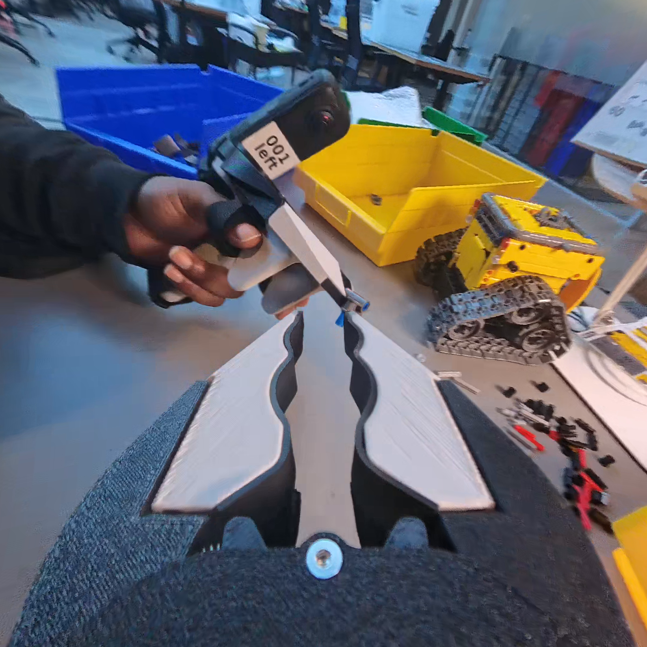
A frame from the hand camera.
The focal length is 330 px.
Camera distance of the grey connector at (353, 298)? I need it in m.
0.177 m
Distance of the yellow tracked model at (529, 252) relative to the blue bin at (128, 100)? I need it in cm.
55.9 cm
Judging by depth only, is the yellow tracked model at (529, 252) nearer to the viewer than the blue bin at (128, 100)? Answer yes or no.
yes
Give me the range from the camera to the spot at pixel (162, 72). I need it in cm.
53.0 cm
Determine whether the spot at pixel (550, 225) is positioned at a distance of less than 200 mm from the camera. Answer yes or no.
no
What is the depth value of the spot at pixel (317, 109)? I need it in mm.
249 mm
